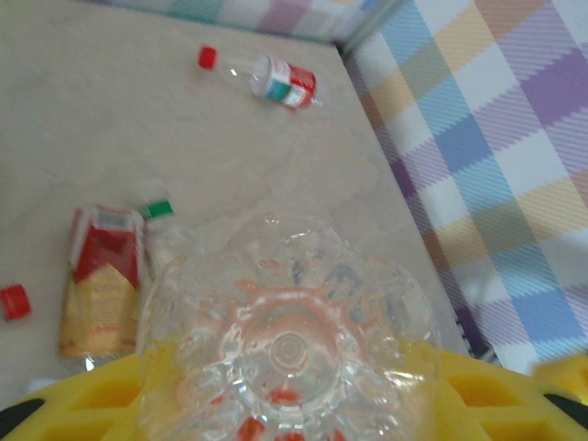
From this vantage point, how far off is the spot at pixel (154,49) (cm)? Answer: 52.6 centimeters.
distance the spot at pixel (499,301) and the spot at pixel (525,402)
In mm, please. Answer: 754 millimeters.
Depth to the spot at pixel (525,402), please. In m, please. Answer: 0.060 meters.
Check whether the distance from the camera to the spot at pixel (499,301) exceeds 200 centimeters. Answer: Nope.
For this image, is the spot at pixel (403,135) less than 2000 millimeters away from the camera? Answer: Yep.
